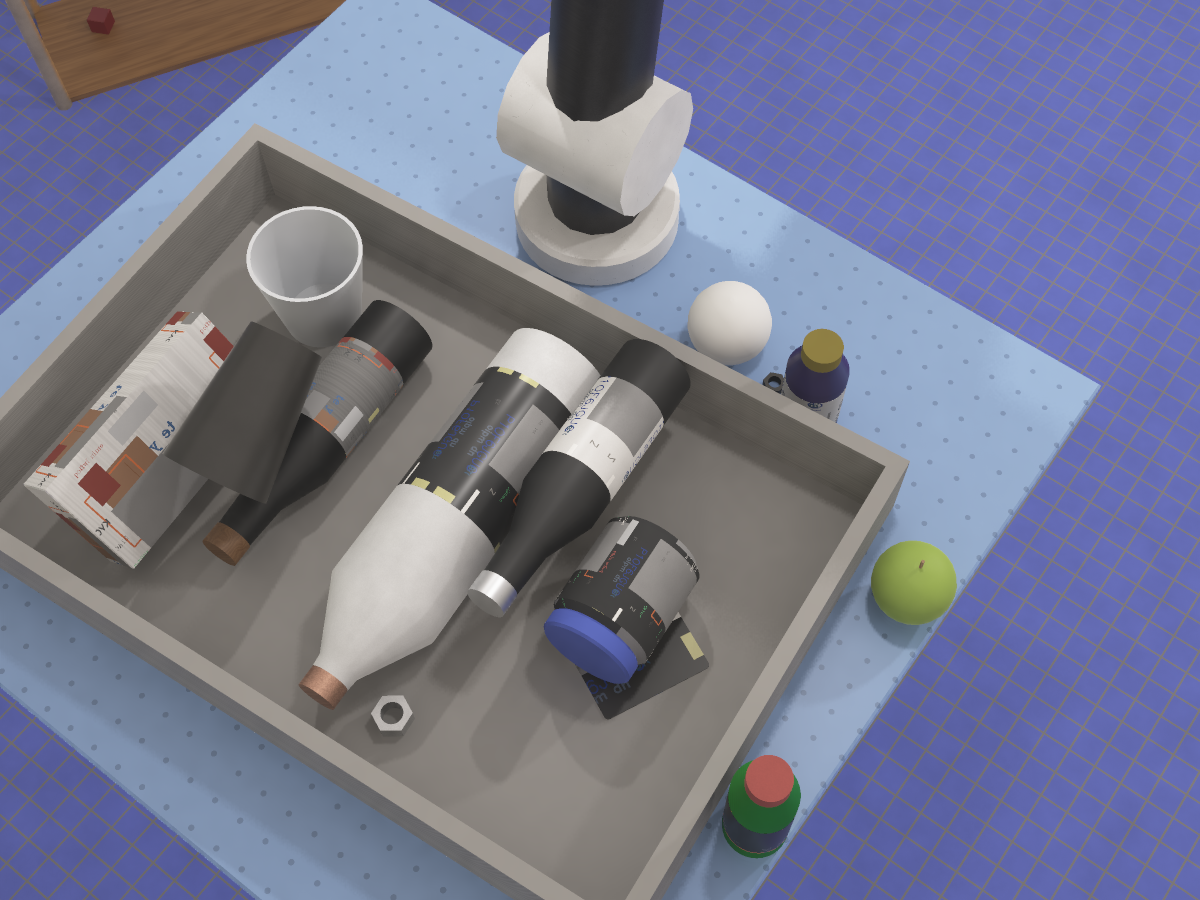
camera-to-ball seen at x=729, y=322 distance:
1.17 meters.
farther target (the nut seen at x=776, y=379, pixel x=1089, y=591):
Pixel x=1089, y=591.
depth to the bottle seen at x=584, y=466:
1.06 meters.
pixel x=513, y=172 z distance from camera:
1.32 meters.
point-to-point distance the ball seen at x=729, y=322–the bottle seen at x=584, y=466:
0.19 meters.
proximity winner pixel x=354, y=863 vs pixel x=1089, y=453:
Pixel x=354, y=863.
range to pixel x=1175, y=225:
2.05 meters.
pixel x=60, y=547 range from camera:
1.15 meters.
